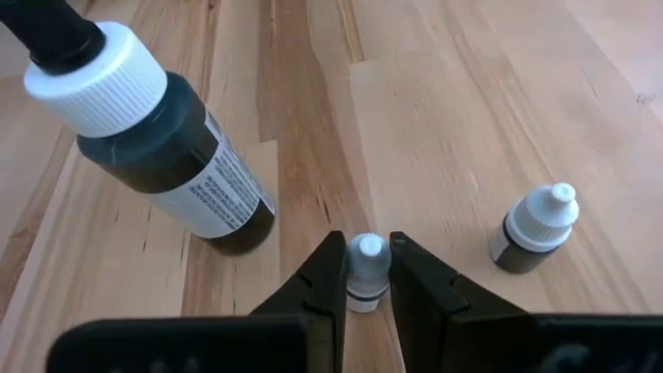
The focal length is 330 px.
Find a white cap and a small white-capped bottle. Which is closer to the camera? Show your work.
White cap: at (107, 94), depth ~ 7.5 cm
Small white-capped bottle: at (532, 232), depth ~ 10.1 cm
Comparison: 7.5 < 10.1
Closer: white cap
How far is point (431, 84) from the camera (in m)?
0.182
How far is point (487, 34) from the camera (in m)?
0.195
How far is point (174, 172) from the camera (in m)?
0.096
